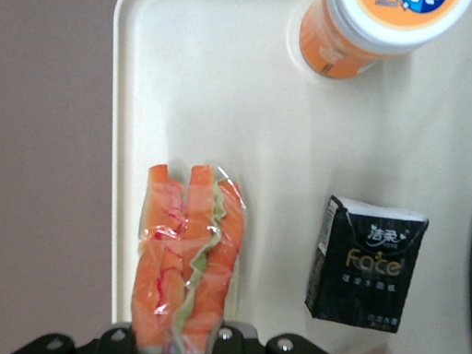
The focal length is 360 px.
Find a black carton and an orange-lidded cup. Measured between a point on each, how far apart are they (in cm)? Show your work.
Black carton: pixel (367, 263), depth ≈ 20.1 cm
Orange-lidded cup: pixel (390, 5), depth ≈ 13.5 cm
Gap in the image plane ≈ 11.6 cm
Depth gap = 20.1 − 13.5 = 6.6 cm
Straight-line distance = √(gap in the image plane² + depth gap²) = √(11.6² + 6.6²) = 13.3 cm
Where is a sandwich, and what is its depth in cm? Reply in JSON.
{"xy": [187, 265], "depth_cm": 14.0}
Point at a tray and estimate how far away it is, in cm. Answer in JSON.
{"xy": [187, 80], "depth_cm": 22.2}
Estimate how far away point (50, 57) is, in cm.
22.7
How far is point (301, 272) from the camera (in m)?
0.23
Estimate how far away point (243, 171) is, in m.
0.23
